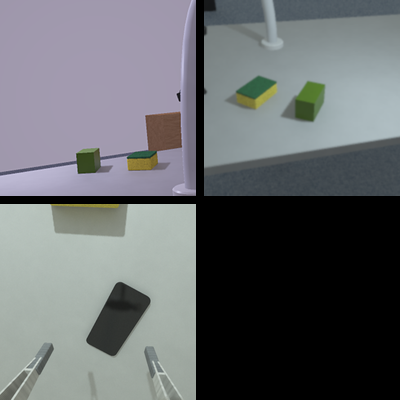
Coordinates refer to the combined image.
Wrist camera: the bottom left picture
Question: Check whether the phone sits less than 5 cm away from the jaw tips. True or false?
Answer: false

